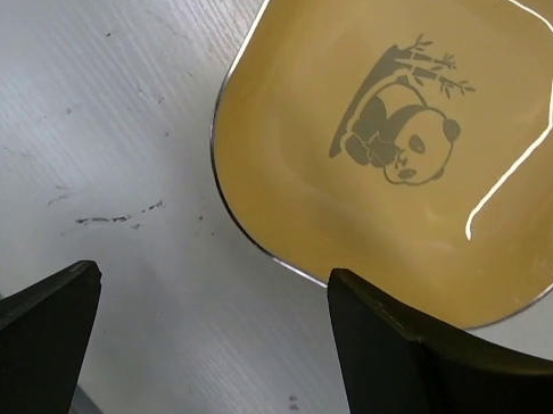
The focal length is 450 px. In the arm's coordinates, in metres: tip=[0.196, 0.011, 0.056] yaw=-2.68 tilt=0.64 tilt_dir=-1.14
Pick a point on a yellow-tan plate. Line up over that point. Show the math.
Yellow-tan plate: pixel (402, 138)
Going straight down, the gripper lands at: (213, 236)
Offset right in the image: about 0.078 m
Offset up in the image: about 0.043 m
Image right, in the arm's axes = (cos(yaw), sin(yaw)) = (cos(-2.68), sin(-2.68)) = (-0.895, -0.445)
Image up, in the arm's axes = (-sin(yaw), cos(yaw)) = (0.445, -0.895)
Move = offset right * image right + offset up * image up = 0.078 * (-0.895, -0.445) + 0.043 * (0.445, -0.895) = (-0.051, -0.073) m
New position = tip + move = (0.196, 0.011) + (-0.051, -0.073) = (0.145, -0.062) m
Length of the move = sqrt((-0.051)^2 + (-0.073)^2) = 0.089 m
Lined up to begin with (within 0.02 m)? 0.089 >= 0.02, so no
